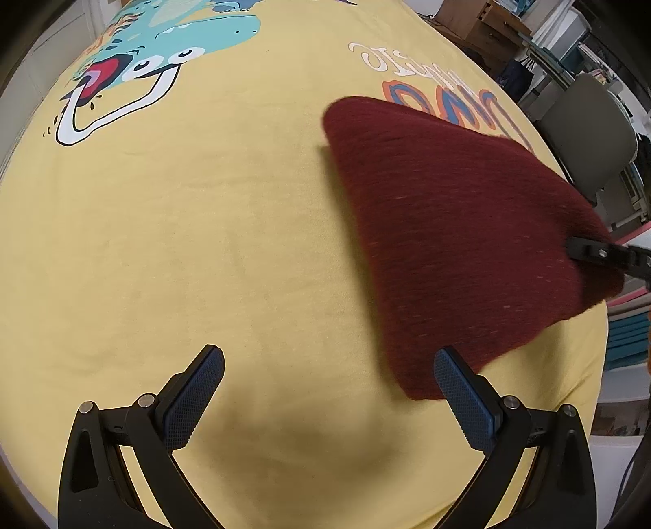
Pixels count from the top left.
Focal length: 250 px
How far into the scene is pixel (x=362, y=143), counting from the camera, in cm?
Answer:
15.9 centimetres
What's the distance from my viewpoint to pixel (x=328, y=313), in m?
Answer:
0.180 metres
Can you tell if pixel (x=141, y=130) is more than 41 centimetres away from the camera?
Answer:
no
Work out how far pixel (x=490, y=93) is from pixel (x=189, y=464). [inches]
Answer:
31.5 inches
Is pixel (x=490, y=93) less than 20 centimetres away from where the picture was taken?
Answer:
no
